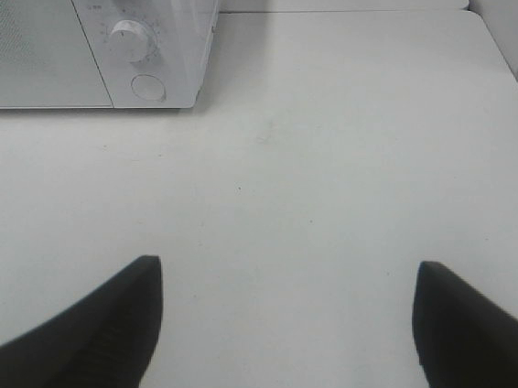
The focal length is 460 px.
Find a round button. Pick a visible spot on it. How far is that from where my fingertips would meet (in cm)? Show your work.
Where the fingertips would meet: at (293, 290), depth: about 12.0 cm
Round button: at (149, 87), depth: about 49.3 cm
Ahead = object depth - fingertip depth = 49.3 - 12.0 = 37.3 cm
Right of the fingertips: about -15.4 cm
Down from the fingertips: about -12.2 cm
Straight-line distance = sqrt(ahead^2 + right^2 + down^2) = sqrt(37.3^2 + (-15.4)^2 + (-12.2)^2) = 42.2 cm
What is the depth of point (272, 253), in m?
0.396
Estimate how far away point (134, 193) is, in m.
0.445
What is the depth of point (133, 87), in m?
0.493
